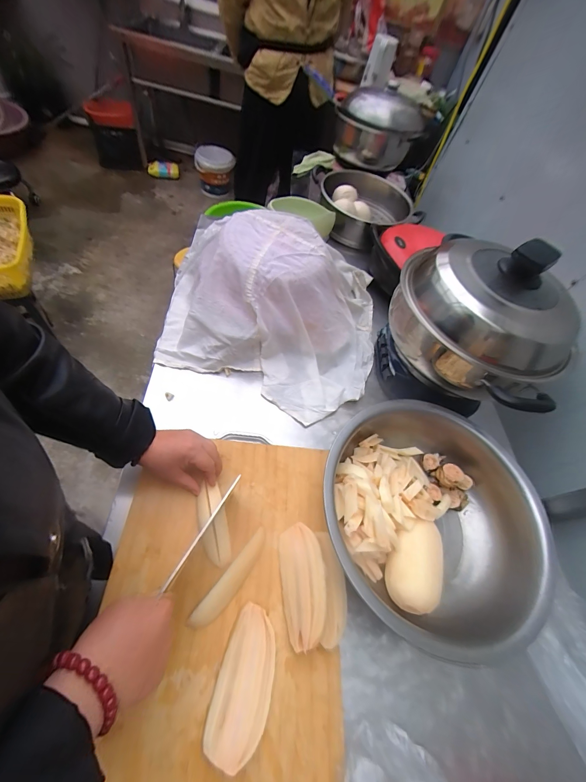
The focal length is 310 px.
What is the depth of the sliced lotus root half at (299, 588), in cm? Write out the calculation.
Edge pixels: (298, 523), (309, 651)
Actual span ≈ 18.2 cm
Span in pixels = √((309 − 298)² + (651 − 523)²) = 128 px
Distance = focal length × actual span ÷ span in pixels = 310 × 18.2 ÷ 128 = 44.1 cm
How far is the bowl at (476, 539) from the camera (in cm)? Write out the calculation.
Edge pixels: (439, 407), (439, 659)
Actual span ≈ 41.8 cm
Span in pixels = 659 − 407 = 252 px
Distance = focal length × actual span ÷ span in pixels = 310 × 41.8 ÷ 252 = 51.4 cm
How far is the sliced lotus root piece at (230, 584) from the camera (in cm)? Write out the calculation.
Edge pixels: (264, 532), (189, 625)
Actual span ≈ 16.9 cm
Span in pixels = √((264 − 189)² + (625 − 532)²) = 119 px
Distance = focal length × actual span ÷ span in pixels = 310 × 16.9 ÷ 119 = 44.0 cm
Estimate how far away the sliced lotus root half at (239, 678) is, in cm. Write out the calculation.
Edge pixels: (266, 612), (221, 771)
Actual span ≈ 20.6 cm
Span in pixels = √((266 − 221)² + (771 − 612)²) = 165 px
Distance = focal length × actual span ÷ span in pixels = 310 × 20.6 ÷ 165 = 38.7 cm
